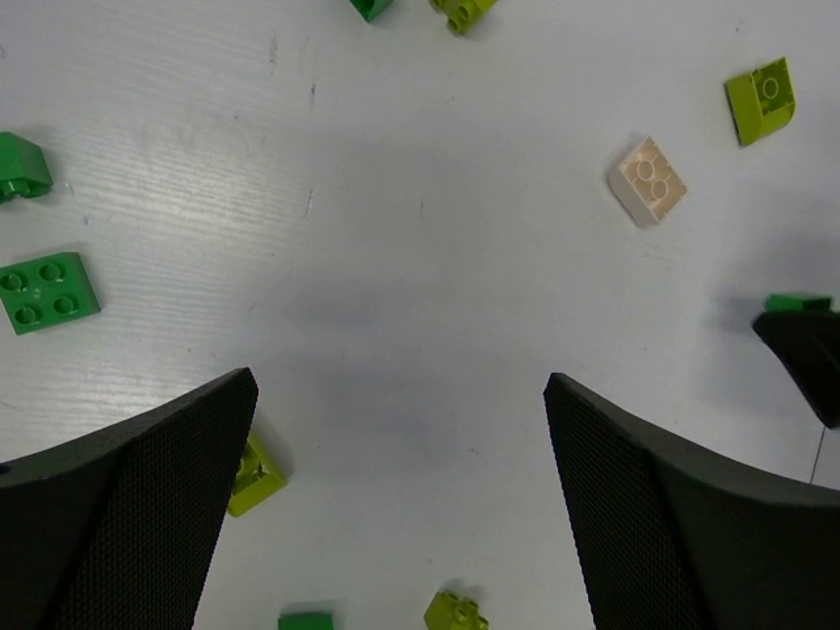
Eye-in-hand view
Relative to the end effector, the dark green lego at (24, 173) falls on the left.
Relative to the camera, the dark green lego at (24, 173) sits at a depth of 221 millimetres.
